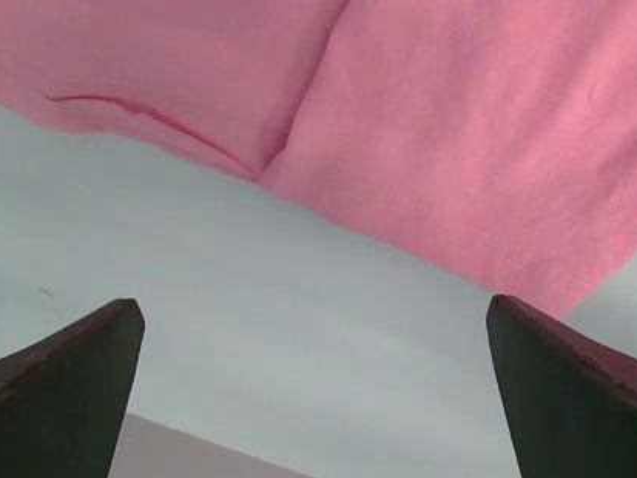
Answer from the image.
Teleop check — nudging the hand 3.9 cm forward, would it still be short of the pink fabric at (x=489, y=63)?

yes

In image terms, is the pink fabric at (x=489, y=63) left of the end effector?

no

